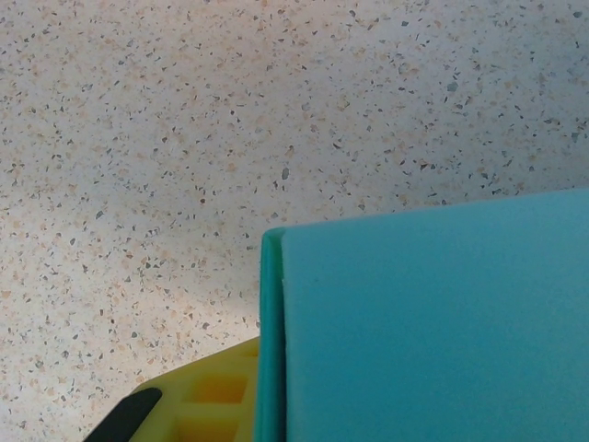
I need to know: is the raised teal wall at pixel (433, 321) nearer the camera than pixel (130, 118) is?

yep

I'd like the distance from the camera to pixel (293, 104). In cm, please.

17.1 cm

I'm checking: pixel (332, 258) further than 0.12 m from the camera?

nope

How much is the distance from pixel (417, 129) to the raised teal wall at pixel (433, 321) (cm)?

13.1 cm

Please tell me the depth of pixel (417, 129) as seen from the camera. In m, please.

0.161 m

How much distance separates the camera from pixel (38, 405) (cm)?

16.6 cm

